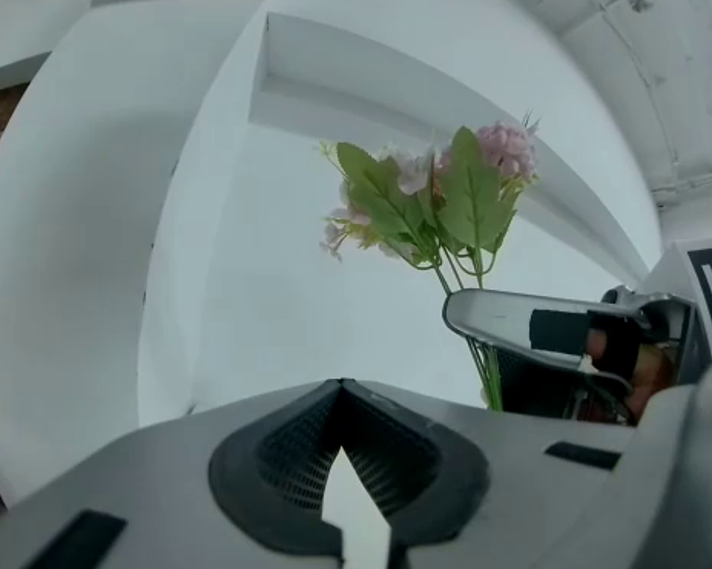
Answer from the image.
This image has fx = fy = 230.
Query: How far away does the flowers at column 439, row 195 sit from the point where this was shot?
Result: approx. 0.137 m
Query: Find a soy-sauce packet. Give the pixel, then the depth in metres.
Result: I can't find the soy-sauce packet in this picture.
